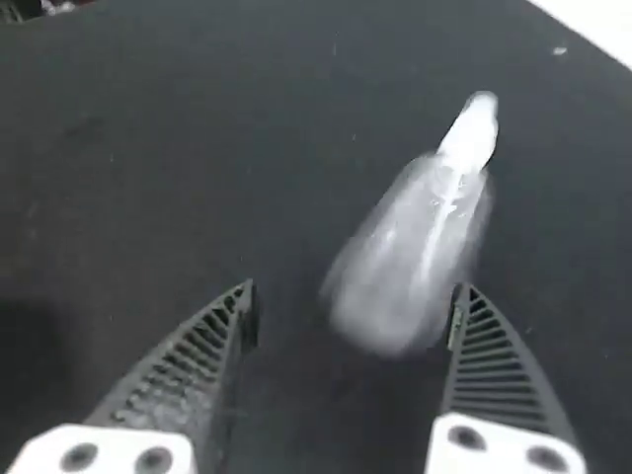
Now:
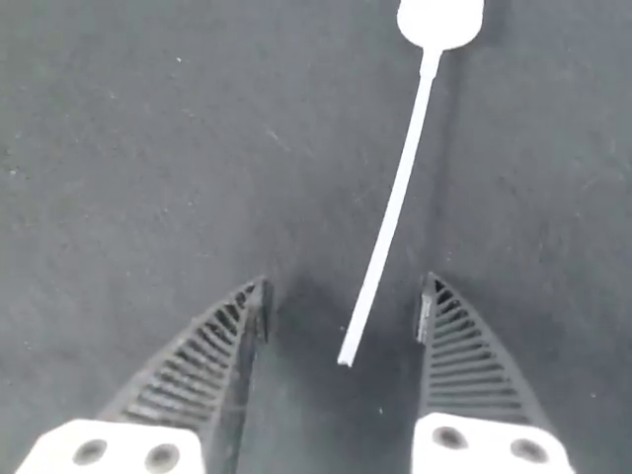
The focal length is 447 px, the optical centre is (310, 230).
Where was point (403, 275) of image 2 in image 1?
[483, 261]
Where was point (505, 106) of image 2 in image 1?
[545, 186]
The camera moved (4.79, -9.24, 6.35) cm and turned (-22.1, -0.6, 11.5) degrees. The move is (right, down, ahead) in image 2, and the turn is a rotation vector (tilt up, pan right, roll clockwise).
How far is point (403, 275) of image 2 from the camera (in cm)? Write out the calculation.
In image 1: (483, 261)
Lens distortion: small
Without the rotation = (483, 261) rotated by (22.1, 0.6, -11.5) degrees = (485, 45)
Parallax in y = 45 - 275 = -230 px
Pixels from centre = 45 - 230 = -185 px
Depth = (focal length · move down - pixels from centre · move ahead) / parallax = (447 · (-9.24) - (-185) · 6.35) / (-230) = (-4130.28 - (-1174.75)) / (-230) = -2955.53 / (-230) = 12.9 cm
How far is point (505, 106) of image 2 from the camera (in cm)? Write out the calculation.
In image 1: (545, 186)
Lens distortion: small
Without the rotation = (545, 186) rotated by (22.1, 0.6, -11.5) degrees = (552, -62)
Parallax in y = -62 - 106 = -168 px
Pixels from centre = -62 - 230 = -292 px
Depth = (focal length · move down - pixels from centre · move ahead) / parallax = (447 · (-9.24) - (-292) · 6.35) / (-168) = (-4130.28 - (-1854.2)) / (-168) = -2276.08 / (-168) = 13.5 cm
